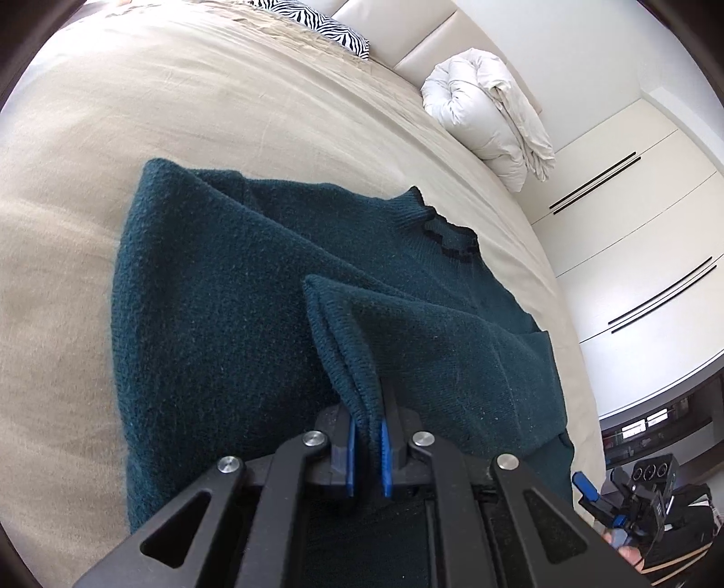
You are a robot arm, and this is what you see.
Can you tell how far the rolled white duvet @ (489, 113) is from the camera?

Roughly 31.5 inches

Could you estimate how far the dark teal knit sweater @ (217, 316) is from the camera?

Roughly 3.5 inches

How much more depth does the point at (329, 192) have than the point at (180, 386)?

Roughly 3.8 inches

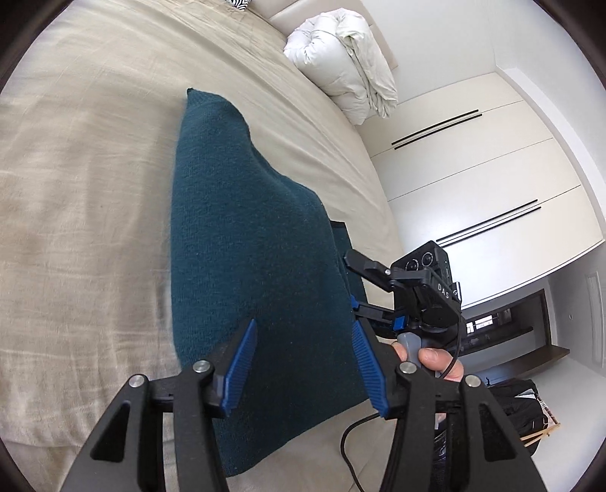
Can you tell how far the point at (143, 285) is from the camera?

Roughly 4.5 inches

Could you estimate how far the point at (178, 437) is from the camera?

Roughly 1.8 inches

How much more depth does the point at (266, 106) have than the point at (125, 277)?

Roughly 9.6 inches

